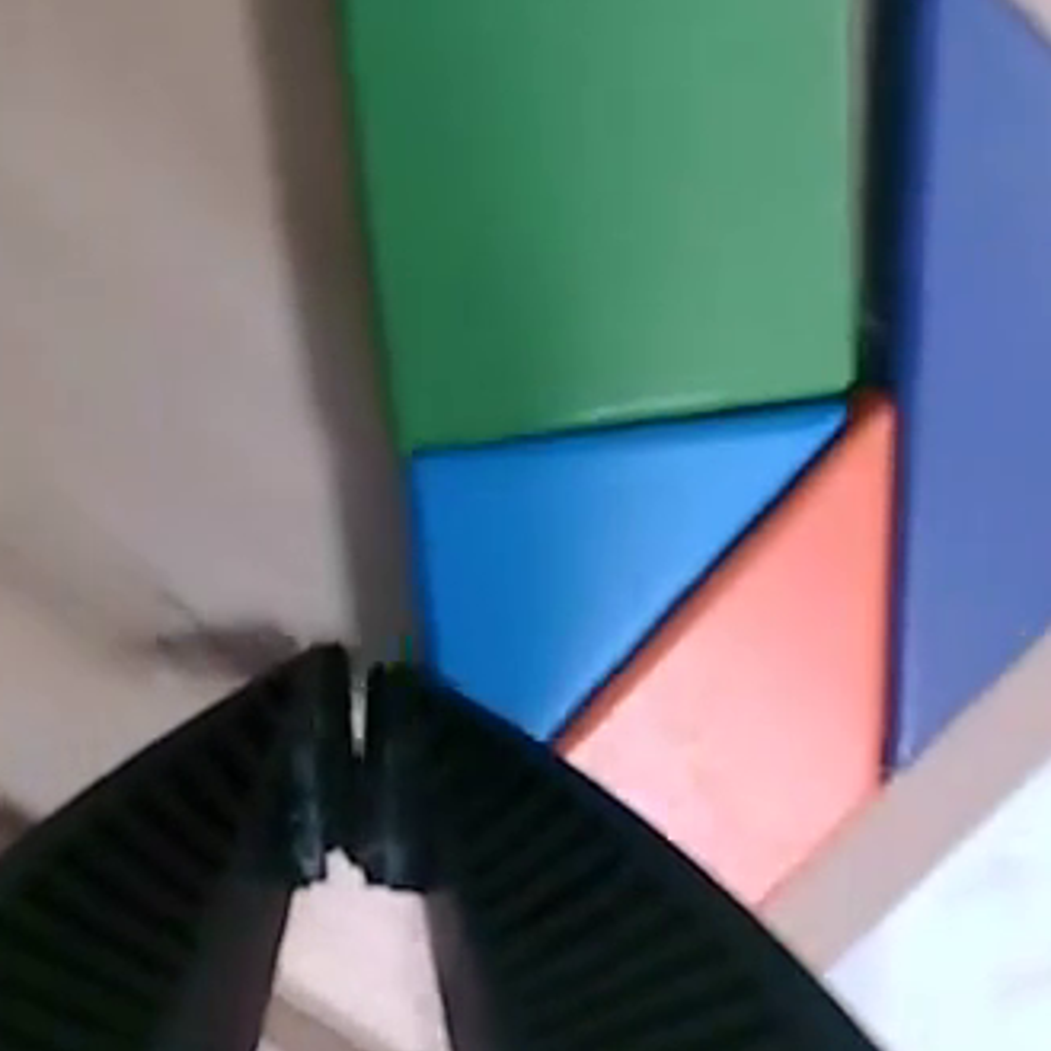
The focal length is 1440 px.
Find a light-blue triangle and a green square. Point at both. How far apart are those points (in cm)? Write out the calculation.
Light-blue triangle: pixel (557, 547), depth: about 11.3 cm
Green square: pixel (608, 103), depth: about 10.1 cm
Gap in the image plane: about 3.1 cm
Depth gap = 11.3 - 10.1 = 1.2 cm
Distance = sqrt(gap in the image plane^2 + depth gap^2) = sqrt(3.1^2 + 1.2^2) = 3.3 cm
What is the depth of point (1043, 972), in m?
0.134
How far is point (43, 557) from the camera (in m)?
0.118
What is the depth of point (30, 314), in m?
0.111
